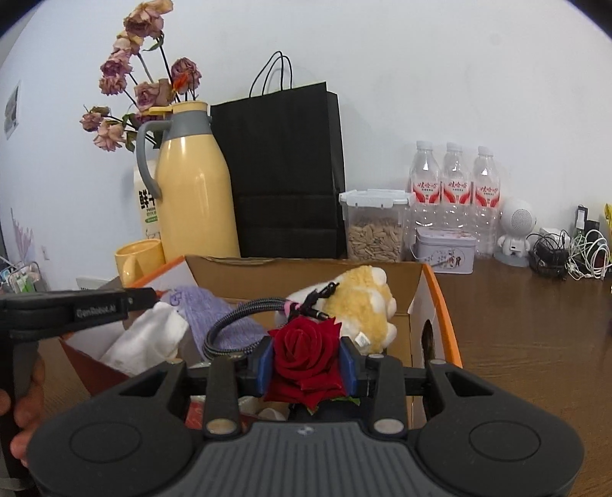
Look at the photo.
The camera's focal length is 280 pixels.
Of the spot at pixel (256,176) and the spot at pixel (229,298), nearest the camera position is the spot at pixel (229,298).
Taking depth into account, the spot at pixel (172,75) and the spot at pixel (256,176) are 26.8 cm apart.
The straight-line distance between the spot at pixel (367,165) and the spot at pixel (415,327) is 38.5 cm.
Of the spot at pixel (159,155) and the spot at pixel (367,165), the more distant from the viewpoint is the spot at pixel (367,165).
